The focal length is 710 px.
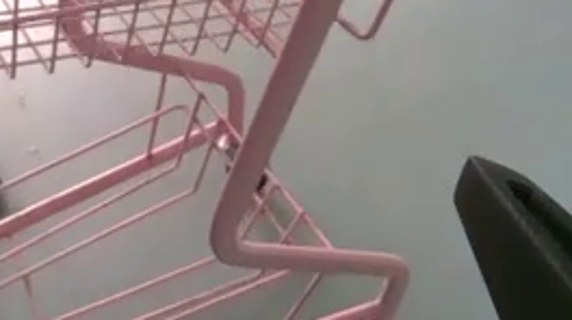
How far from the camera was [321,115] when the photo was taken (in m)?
1.401

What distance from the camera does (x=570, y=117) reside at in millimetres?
1508

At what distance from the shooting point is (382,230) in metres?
1.230

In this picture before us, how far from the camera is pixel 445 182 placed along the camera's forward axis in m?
1.333

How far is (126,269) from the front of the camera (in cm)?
107.4

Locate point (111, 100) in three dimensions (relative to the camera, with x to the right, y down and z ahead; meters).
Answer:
(-0.344, -0.120, 1.381)

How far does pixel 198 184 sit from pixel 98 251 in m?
0.210

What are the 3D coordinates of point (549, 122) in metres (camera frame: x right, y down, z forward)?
(0.481, -0.068, 1.488)

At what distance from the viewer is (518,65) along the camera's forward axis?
160.1cm

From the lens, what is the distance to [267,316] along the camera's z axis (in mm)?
1053

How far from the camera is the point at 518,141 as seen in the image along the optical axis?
4.709 ft

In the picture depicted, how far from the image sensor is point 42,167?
47.92 inches

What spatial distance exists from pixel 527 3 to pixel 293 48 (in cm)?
138.0

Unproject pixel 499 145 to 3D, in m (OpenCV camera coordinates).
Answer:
(0.378, -0.023, 1.424)

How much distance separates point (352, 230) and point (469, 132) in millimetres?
352

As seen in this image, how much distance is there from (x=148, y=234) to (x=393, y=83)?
0.625 meters

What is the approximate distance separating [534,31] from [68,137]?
1.031 m
